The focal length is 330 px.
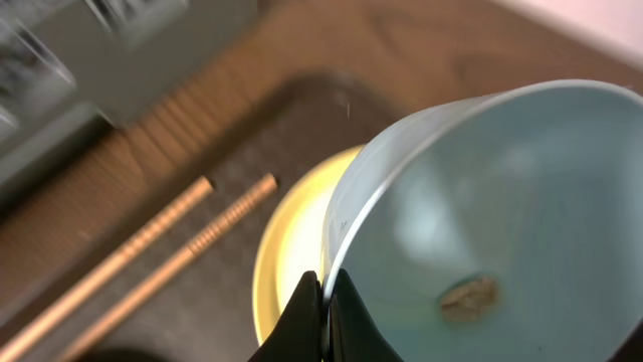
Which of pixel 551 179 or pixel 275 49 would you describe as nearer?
pixel 551 179

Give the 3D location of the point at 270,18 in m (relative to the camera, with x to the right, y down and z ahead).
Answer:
(-0.046, -0.154, 0.310)

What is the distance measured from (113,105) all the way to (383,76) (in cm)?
21.3

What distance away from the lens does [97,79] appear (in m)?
0.218

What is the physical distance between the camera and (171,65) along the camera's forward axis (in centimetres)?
25.8

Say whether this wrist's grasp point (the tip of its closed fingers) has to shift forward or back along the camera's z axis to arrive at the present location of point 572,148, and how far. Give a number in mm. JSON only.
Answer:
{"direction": "forward", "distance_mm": 20}

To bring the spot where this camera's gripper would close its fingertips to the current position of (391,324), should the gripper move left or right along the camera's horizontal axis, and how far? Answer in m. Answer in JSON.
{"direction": "right", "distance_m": 0.031}

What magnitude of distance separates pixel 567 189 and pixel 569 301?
0.148 feet

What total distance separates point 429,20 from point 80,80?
292 mm

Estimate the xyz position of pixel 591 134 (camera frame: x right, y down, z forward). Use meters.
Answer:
(0.092, -0.015, 0.108)

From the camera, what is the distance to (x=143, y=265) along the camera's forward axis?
0.211 meters

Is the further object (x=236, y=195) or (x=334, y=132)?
(x=334, y=132)

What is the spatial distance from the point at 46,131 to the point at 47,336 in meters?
0.128

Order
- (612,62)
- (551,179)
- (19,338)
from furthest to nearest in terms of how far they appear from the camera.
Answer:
(612,62) > (19,338) > (551,179)

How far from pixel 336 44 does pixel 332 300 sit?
26.7cm

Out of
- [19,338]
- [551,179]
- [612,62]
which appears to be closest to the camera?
[551,179]

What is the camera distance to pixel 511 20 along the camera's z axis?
0.308 m

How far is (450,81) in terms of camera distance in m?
0.279

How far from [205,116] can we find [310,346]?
23.9cm

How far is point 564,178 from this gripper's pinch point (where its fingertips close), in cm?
10.3

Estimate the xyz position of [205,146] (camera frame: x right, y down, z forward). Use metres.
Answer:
(-0.087, -0.025, 0.251)

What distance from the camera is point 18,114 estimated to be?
0.634 feet

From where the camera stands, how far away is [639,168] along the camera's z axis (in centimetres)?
10.7

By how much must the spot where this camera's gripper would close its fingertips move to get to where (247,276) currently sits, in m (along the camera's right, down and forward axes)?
(-0.046, 0.027, 0.116)

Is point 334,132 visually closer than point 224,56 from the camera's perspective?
Yes

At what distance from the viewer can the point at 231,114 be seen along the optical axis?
264 millimetres

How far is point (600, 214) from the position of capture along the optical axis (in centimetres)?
12.0
